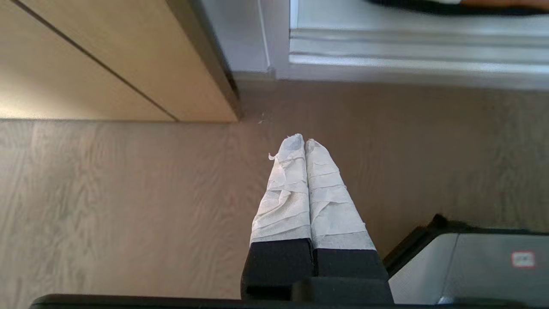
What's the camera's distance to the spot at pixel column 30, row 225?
around 0.701 meters
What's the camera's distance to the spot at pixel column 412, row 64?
around 0.671 meters
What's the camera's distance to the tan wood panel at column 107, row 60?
around 0.412 meters
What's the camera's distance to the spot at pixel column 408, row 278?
around 0.426 meters
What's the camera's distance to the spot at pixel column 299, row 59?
around 0.685 meters
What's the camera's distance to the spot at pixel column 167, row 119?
around 0.711 meters
